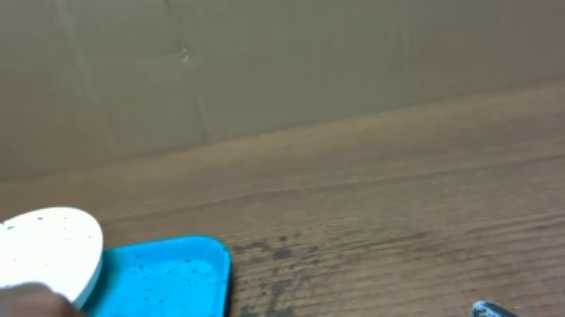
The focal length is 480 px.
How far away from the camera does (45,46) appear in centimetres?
58.9

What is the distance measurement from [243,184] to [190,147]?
0.481 ft

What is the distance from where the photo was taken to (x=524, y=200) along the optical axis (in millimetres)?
401

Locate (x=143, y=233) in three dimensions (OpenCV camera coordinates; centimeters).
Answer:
(-14.1, 7.5, 47.2)

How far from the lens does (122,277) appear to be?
0.412 metres

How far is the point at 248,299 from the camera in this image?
364 millimetres

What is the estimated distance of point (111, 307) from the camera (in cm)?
37.9

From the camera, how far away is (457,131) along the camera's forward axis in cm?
52.3

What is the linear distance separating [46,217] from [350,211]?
298 mm

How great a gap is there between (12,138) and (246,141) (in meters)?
0.344

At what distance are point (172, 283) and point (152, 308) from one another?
29 mm

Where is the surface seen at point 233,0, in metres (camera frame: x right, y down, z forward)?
(-0.057, -0.182, 0.549)

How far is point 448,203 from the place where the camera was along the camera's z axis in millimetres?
419

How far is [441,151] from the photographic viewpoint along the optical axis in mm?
493

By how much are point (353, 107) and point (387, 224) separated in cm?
22.2

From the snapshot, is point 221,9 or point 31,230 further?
point 221,9

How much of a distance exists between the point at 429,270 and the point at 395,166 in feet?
0.489

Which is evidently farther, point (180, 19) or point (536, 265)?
point (180, 19)

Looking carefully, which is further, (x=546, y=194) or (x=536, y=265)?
(x=546, y=194)

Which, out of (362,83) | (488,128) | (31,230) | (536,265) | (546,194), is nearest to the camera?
(536,265)

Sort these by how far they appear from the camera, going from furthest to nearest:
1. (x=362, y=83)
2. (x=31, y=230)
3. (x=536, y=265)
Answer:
(x=362, y=83) > (x=31, y=230) > (x=536, y=265)

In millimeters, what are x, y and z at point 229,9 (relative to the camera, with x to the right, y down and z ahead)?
(-63, -174, 554)

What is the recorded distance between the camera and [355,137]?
559 mm
